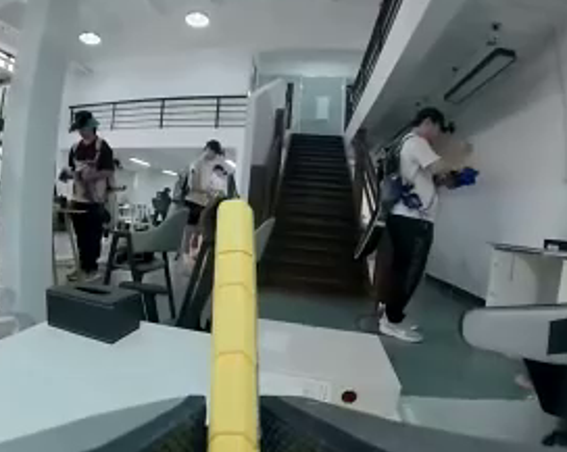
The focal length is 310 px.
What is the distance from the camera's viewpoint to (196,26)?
592.1 cm

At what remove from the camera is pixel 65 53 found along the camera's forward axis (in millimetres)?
1449

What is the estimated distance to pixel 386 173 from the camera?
2.250 metres

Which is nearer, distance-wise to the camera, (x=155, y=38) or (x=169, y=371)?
(x=169, y=371)

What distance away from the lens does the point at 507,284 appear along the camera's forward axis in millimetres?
2251

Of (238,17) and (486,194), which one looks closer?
(486,194)

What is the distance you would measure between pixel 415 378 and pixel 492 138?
3144mm

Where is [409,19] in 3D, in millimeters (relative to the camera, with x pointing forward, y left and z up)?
(2323, -1082, 1678)

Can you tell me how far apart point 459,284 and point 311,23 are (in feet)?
19.467

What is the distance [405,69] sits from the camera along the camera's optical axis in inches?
115.26

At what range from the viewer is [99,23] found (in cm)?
535.0

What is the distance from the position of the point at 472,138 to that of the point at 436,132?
2.312 m

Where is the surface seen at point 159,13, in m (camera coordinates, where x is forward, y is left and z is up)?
(5.793, 2.519, 4.723)

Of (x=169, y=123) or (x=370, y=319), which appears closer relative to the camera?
(x=370, y=319)

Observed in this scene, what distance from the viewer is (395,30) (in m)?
2.766

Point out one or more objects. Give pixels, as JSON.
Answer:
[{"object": "slim yellow utility knife", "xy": [232, 386]}]

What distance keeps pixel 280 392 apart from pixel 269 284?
3.059m

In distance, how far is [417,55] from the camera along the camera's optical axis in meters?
2.600
